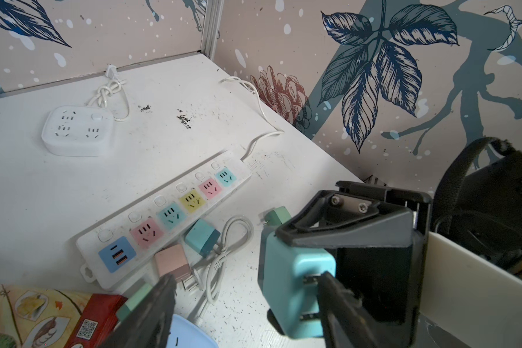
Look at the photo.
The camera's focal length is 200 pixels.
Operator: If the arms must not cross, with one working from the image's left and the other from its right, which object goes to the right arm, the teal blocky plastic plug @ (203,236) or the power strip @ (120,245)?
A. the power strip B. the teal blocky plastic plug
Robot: B. the teal blocky plastic plug
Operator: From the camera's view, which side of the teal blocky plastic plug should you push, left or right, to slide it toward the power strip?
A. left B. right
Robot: B. right
